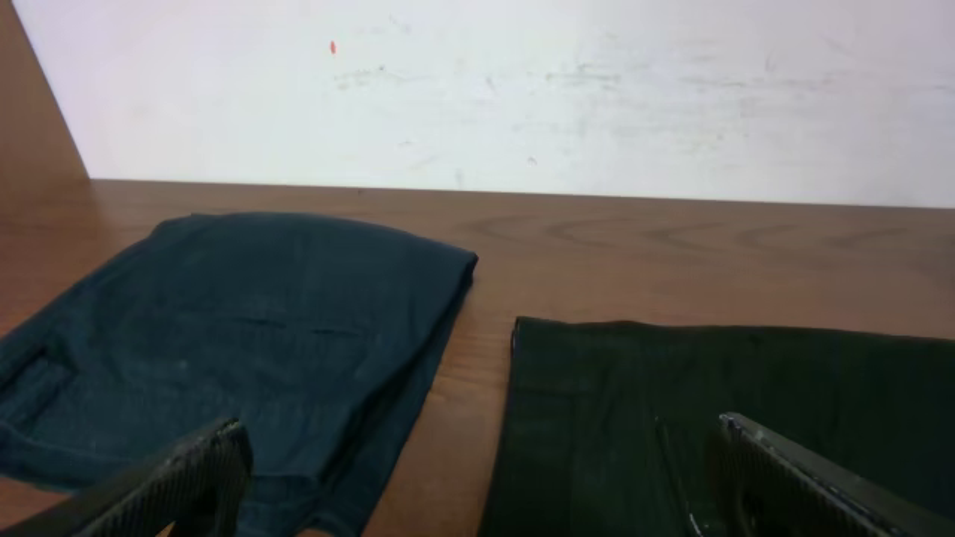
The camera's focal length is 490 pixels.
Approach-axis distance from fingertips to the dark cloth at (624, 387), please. 18.1 centimeters
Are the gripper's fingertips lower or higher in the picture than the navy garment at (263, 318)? lower
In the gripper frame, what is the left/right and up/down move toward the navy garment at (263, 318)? left 14.3 centimeters and down 9.6 centimeters
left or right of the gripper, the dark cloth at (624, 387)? right
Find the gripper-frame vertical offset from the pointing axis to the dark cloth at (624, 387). down 13.7 centimeters
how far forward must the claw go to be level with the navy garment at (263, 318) 19.9 centimeters
